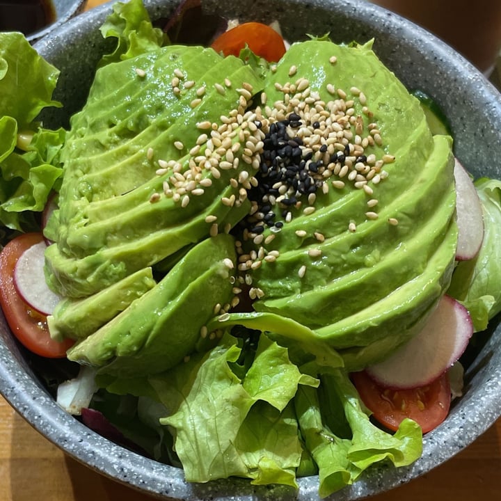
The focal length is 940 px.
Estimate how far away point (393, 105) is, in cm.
28.6
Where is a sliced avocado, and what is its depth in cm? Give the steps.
Location: (355, 235)
Opposite edges: (360, 358), (369, 46)
Size in the image = √((369 − 360)² + (358 − 46)²) = 312 px
True size ≈ 9.1 cm
Depth = focal length × true size / size in the image = 940 × 9.1 / 312 = 27.4 cm
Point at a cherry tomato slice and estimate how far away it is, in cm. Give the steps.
Location: (406, 401)
Opposite edges: (360, 396), (449, 408)
Size in the image = √((449 − 360)² + (408 − 396)²) = 90 px
True size ≈ 2.8 cm
Depth = focal length × true size / size in the image = 940 × 2.8 / 90 = 29.2 cm
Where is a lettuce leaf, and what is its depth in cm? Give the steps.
Location: (236, 415)
Opposite edges: (186, 363), (296, 486)
Size in the image = √((296 − 186)² + (486 − 363)²) = 165 px
True size ≈ 4.7 cm
Depth = focal length × true size / size in the image = 940 × 4.7 / 165 = 26.8 cm
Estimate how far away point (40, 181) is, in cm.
30.2
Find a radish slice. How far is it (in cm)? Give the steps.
Location: (427, 348)
Opposite edges: (383, 385), (469, 314)
Size in the image = √((469 − 383)² + (385 − 314)²) = 112 px
True size ≈ 3.5 cm
Depth = focal length × true size / size in the image = 940 × 3.5 / 112 = 29.4 cm
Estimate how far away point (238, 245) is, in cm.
28.4
